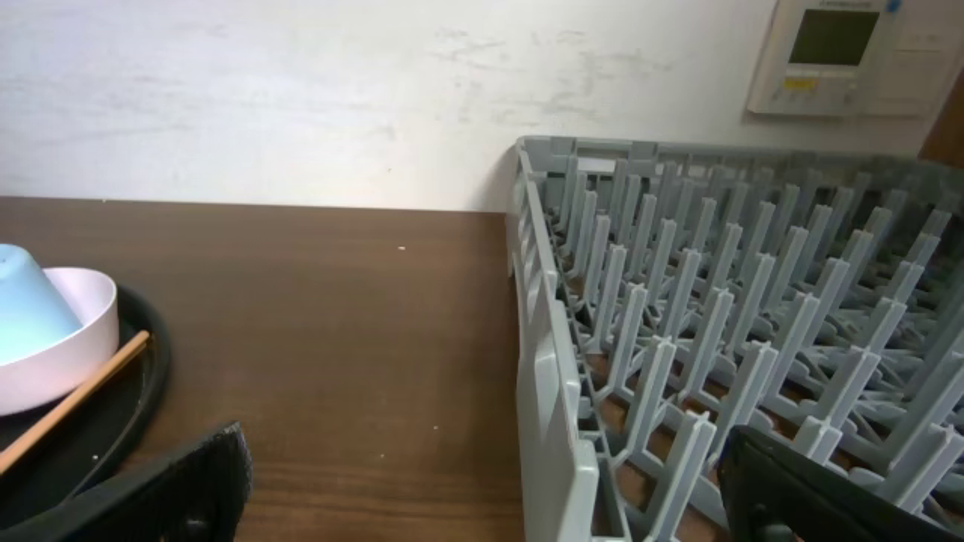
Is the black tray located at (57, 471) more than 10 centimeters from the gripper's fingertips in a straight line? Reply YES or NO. YES
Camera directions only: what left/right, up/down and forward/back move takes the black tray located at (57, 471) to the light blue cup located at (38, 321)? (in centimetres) left 4.0 centimeters, up 8.1 centimeters, forward 3.1 centimeters
